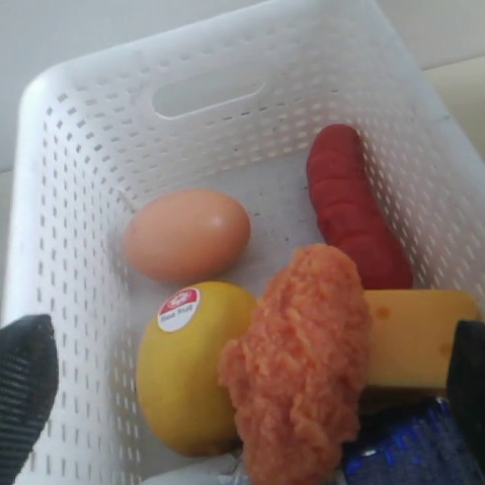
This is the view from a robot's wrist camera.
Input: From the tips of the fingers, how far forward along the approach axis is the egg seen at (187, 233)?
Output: About 10.0 centimeters, forward only.
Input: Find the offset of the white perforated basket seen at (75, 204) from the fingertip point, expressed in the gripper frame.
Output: Travel 7.7 centimeters left, 0.5 centimeters up and 9.8 centimeters forward.
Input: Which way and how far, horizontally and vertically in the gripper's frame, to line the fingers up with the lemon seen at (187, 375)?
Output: To center the lemon seen at (187, 375) on the tool axis, the gripper moves 2.3 centimeters left and 3.1 centimeters down.
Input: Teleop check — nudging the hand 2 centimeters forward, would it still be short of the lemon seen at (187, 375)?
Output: Yes.
